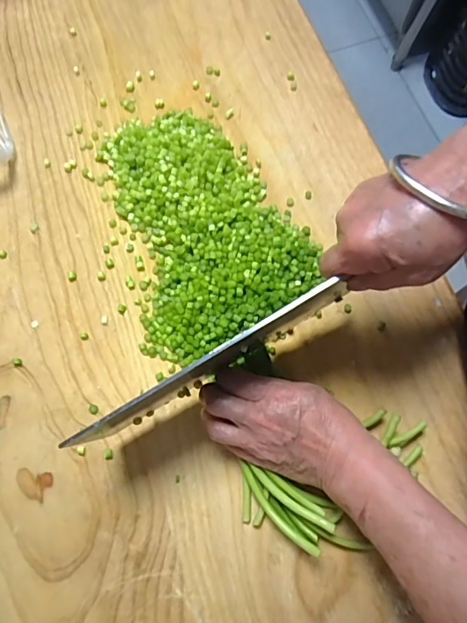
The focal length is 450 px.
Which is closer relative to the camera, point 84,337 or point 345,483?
point 345,483

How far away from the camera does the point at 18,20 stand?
51.1 centimetres

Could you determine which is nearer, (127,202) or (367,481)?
(367,481)

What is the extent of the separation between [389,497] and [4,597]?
1.009 ft

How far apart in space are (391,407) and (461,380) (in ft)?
0.219

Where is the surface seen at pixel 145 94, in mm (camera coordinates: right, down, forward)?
(-100, -245, 482)

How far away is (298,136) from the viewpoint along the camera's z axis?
0.465 metres

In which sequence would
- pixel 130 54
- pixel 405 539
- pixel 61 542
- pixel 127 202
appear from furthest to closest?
pixel 130 54
pixel 127 202
pixel 61 542
pixel 405 539

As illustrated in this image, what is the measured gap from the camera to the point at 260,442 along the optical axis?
0.346 meters

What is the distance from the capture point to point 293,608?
36.7 centimetres

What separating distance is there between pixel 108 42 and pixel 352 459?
0.510 meters

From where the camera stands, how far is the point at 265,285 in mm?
407

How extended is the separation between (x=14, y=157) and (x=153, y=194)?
16.8 centimetres

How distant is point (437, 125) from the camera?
4.728ft

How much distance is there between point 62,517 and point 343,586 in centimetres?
23.1

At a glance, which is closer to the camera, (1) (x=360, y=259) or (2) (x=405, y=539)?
(1) (x=360, y=259)

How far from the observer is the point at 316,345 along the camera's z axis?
41.3 cm

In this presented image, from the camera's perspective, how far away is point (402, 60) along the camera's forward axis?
1.443m

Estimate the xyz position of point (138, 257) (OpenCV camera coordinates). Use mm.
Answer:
(-94, -55, 432)

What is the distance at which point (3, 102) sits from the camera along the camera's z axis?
0.485m

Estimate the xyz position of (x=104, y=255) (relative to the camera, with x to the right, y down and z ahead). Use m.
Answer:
(-0.128, -0.057, 0.435)

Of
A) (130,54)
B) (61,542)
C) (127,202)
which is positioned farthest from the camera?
(130,54)

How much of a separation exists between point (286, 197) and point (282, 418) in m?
0.223
